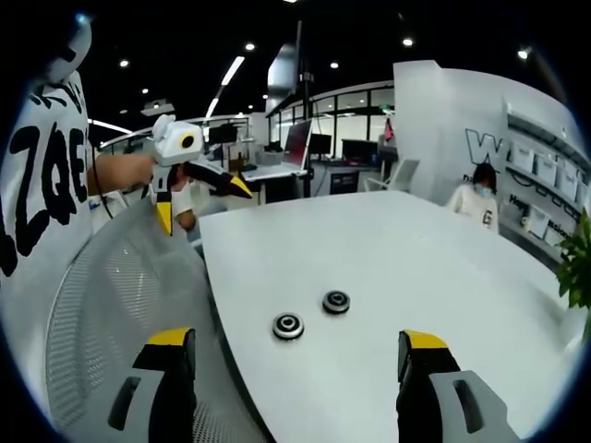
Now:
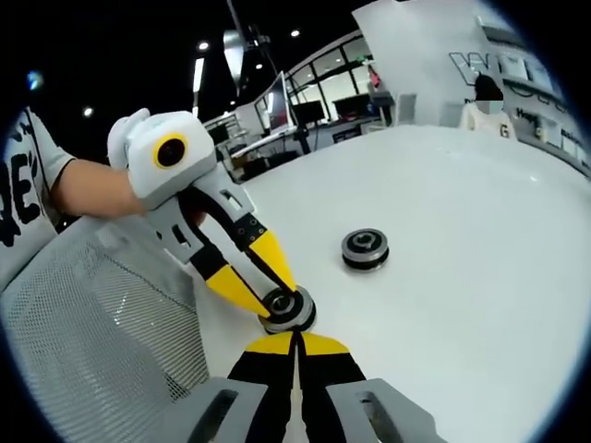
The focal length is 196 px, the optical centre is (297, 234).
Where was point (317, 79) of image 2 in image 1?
[335, 112]
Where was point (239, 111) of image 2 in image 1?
[253, 117]
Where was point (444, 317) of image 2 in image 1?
[369, 348]
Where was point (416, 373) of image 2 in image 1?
[349, 370]
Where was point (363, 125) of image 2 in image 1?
[362, 172]
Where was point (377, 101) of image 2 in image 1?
[382, 154]
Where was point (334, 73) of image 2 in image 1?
[354, 111]
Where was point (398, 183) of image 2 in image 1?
[370, 259]
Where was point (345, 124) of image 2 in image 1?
[346, 167]
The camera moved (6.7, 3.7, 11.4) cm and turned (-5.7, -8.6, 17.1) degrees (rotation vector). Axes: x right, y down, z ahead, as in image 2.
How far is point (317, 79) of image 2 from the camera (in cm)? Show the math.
Same point in image 1: (335, 112)
Lens distortion: too large to triangulate
Depth by eye ≈ 298.0 cm
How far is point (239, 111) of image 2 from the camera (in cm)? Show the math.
Same point in image 1: (253, 117)
Lens distortion: too large to triangulate
Depth by eye ≈ 367.8 cm
